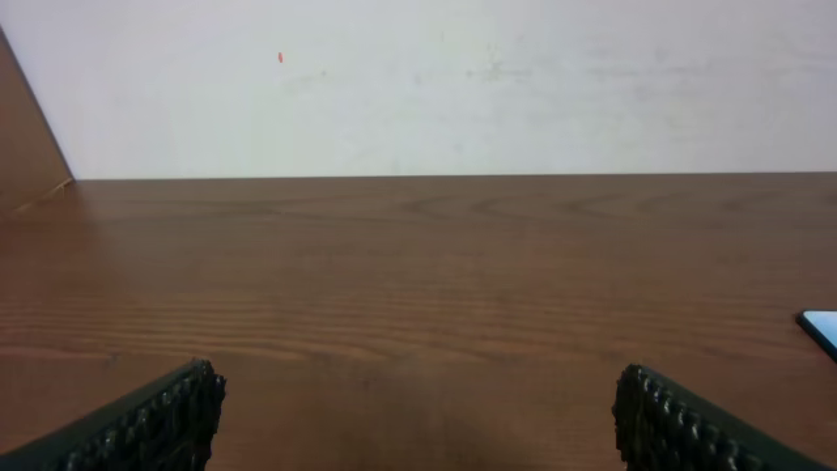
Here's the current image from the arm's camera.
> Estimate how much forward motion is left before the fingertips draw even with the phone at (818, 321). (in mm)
201 millimeters.
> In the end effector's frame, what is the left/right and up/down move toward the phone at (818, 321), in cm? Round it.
32 centimeters right, 14 centimeters down.
